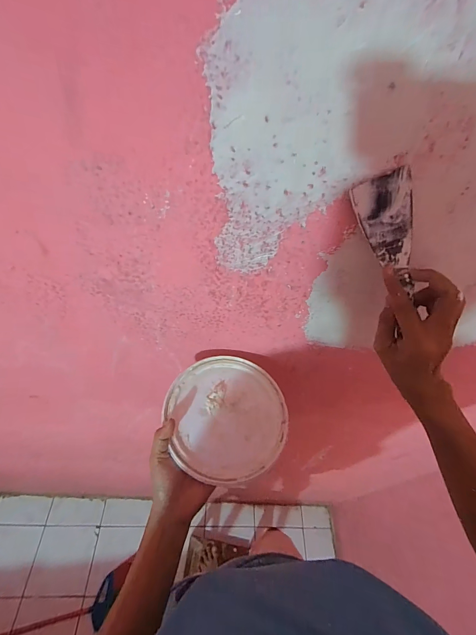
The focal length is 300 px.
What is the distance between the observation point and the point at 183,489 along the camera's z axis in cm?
38.7

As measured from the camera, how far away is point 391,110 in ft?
0.74

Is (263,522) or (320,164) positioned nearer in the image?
(320,164)

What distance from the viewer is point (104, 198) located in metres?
0.29

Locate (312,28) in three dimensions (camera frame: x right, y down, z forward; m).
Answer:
(0.047, -0.184, 0.191)

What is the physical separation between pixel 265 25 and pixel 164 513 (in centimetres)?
48.3

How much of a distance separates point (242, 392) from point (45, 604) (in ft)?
6.85

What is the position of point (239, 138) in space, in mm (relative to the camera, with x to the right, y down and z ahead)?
(1, -146, 244)

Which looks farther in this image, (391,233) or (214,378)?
(214,378)

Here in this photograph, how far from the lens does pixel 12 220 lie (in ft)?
1.02

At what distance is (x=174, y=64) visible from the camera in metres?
0.21

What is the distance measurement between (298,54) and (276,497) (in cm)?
185.1

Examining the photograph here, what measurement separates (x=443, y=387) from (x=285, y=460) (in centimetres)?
147.9

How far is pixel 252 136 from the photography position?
0.24 m

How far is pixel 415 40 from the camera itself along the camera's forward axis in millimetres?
194

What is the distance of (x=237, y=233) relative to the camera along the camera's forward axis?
1.040 feet

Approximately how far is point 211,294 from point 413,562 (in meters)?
1.78

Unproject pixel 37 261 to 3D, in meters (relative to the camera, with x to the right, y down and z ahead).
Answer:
(-0.237, -0.065, 0.353)

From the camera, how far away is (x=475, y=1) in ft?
0.59

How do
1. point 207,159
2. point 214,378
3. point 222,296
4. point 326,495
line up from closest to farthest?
point 207,159 < point 222,296 < point 214,378 < point 326,495

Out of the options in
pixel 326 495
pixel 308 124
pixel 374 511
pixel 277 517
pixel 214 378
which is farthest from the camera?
pixel 277 517

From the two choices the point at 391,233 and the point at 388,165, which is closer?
the point at 388,165

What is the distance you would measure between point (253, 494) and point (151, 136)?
1824 millimetres
